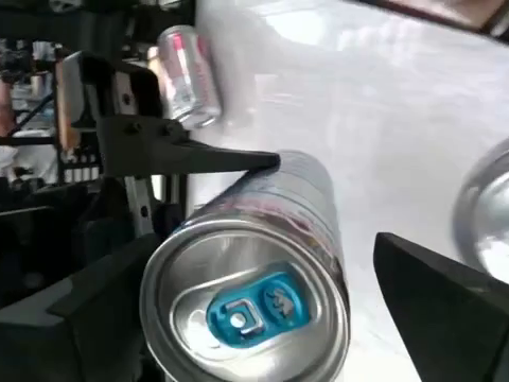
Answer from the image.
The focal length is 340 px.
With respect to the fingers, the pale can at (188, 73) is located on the left.
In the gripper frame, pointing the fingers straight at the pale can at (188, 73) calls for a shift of 0.075 m to the left and 0.041 m up.
